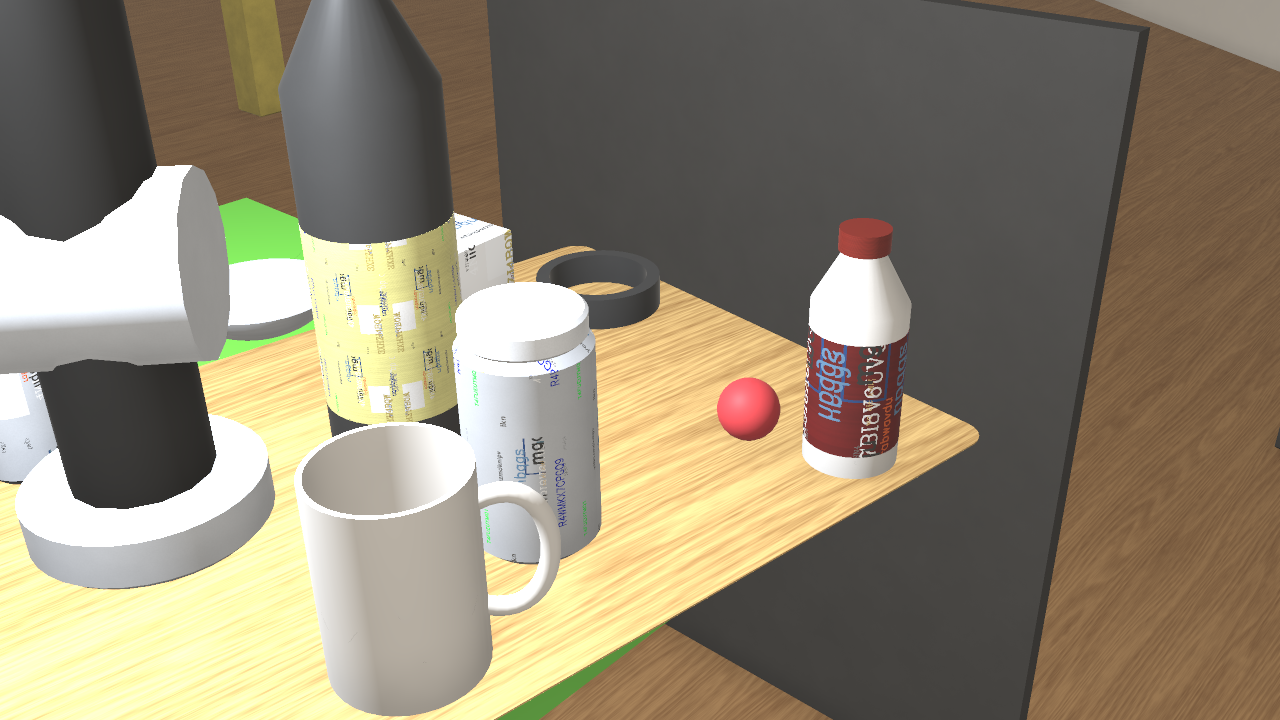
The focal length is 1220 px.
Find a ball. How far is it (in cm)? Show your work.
Pixel: (748, 409)
Edges: (741, 378), (756, 439)
Apparent size = √((756 − 741)² + (439 − 378)²) = 63 px
Actual size ≈ 3.9 cm
Depth = focal length × actual size ÷ apparent size = 1220 × 3.9 ÷ 63 = 75.5 cm
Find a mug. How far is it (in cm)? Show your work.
Pixel: (407, 564)
Edges: (411, 422), (460, 697)
Apparent size = √((460 − 411)² + (697 − 422)²) = 279 px
Actual size ≈ 13.1 cm
Depth = focal length × actual size ÷ apparent size = 1220 × 13.1 ÷ 279 = 57.3 cm
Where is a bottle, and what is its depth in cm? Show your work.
Pixel: (856, 357)
Edges: (849, 478), (866, 218)
Apparent size = √((866 − 849)² + (478 − 218)²) = 261 px
Actual size ≈ 15.7 cm
Depth = focal length × actual size ÷ apparent size = 1220 × 15.7 ÷ 261 = 73.4 cm
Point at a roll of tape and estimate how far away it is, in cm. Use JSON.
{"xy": [608, 272], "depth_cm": 99.0}
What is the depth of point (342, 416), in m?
0.730
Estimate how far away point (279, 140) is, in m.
3.328
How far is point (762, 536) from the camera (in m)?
0.686
